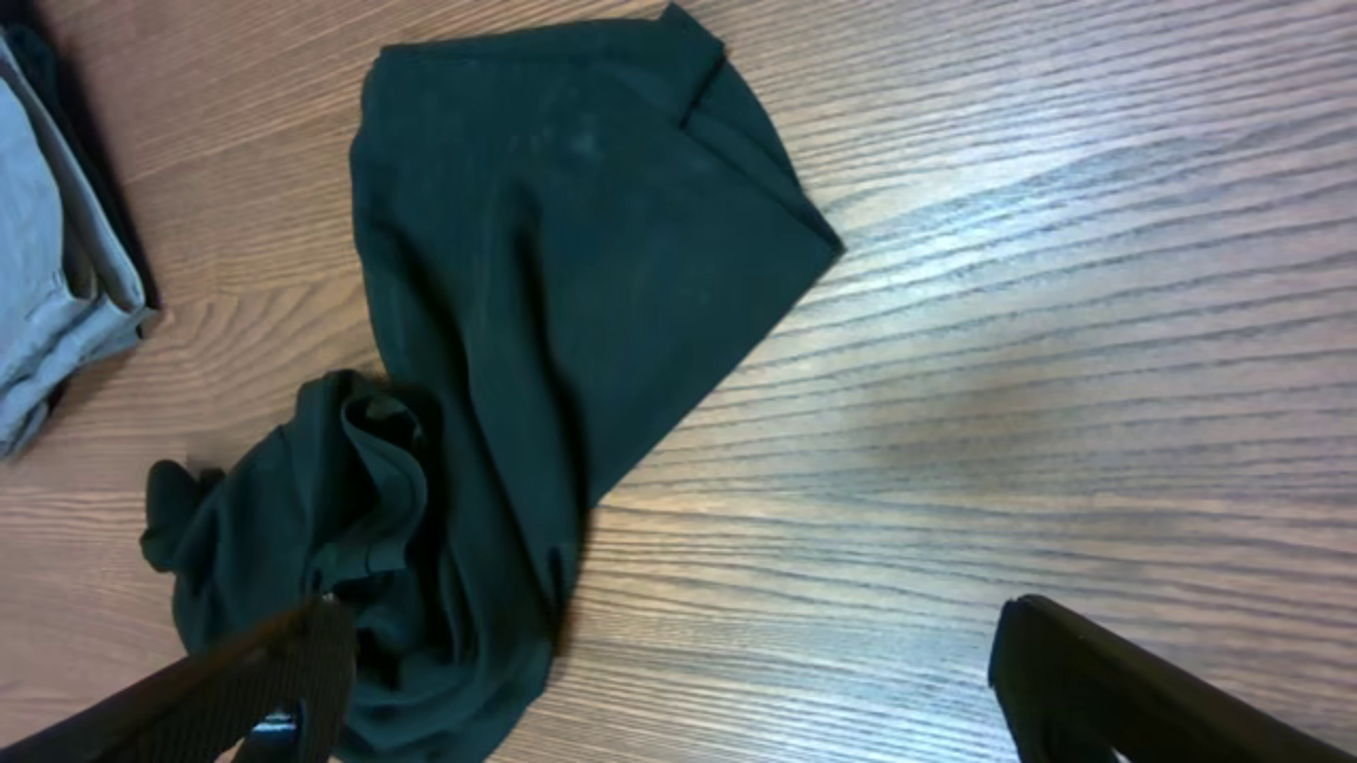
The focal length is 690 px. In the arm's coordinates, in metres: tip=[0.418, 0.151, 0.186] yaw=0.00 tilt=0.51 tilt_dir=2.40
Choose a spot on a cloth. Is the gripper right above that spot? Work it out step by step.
Cloth: pixel (596, 236)
Spot straight below the gripper: (862, 426)
Gap right in the picture ~ -0.113 m
Gap up in the picture ~ 0.077 m
Picture right, in the arm's axes = (cos(yaw), sin(yaw)) = (cos(0.00), sin(0.00)) = (1.000, 0.000)
Picture up, in the arm's axes = (-sin(yaw), cos(yaw)) = (0.000, 1.000)
Move = gap right * picture right + gap up * picture up = -0.113 * (1.000, 0.000) + 0.077 * (0.000, 1.000) = (-0.113, 0.077) m
Goal = tip + move = (0.418, 0.151) + (-0.113, 0.077) = (0.305, 0.228) m
Length of the move = sqrt((-0.113)**2 + 0.077**2) = 0.137 m
Lined up (within 0.02 m)? 0.137 >= 0.02, so no
